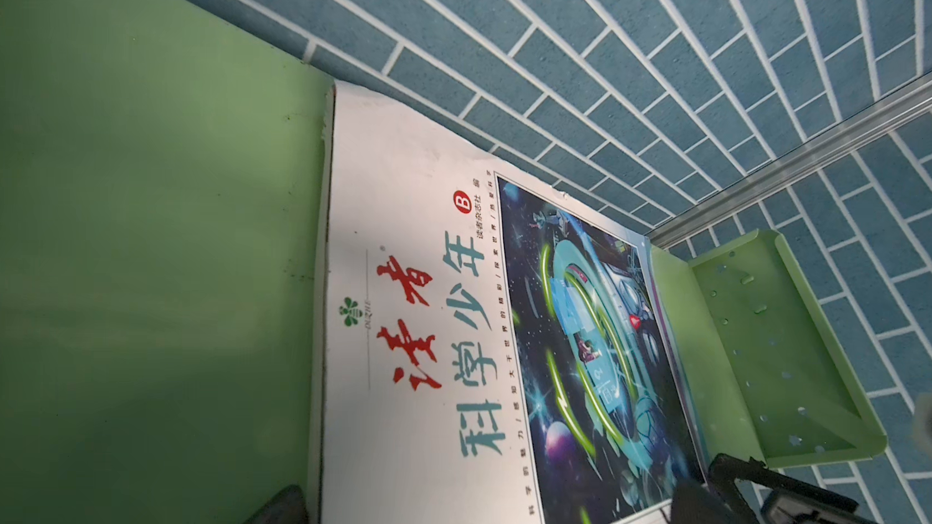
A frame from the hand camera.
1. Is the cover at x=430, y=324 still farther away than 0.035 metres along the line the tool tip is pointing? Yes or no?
Yes.
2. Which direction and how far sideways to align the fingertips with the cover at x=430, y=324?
0.8 inches to the left.
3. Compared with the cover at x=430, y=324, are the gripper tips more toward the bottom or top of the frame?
Bottom.
